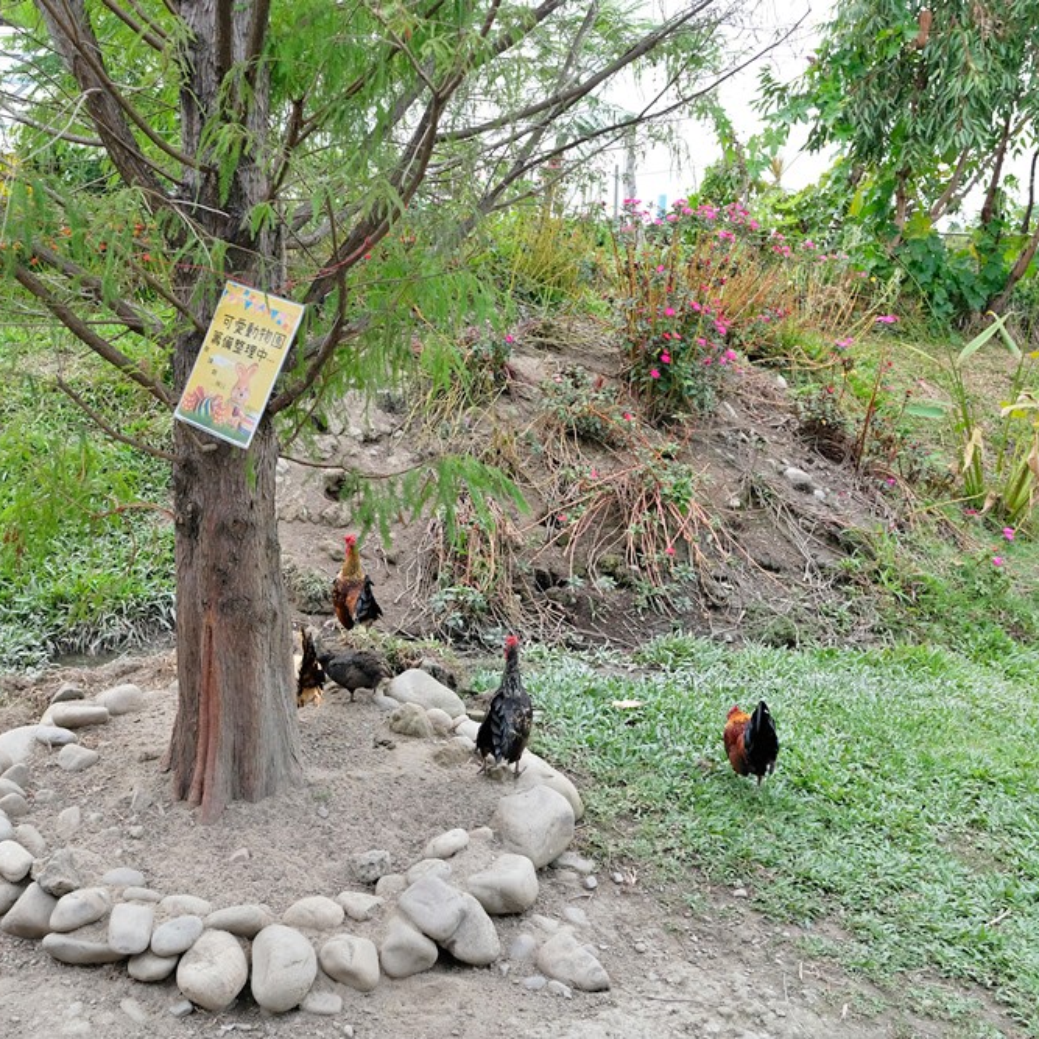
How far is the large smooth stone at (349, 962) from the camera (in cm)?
262.3
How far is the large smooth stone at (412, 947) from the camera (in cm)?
269.3
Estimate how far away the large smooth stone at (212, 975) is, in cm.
256.2
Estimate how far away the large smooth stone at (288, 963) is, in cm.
256.2
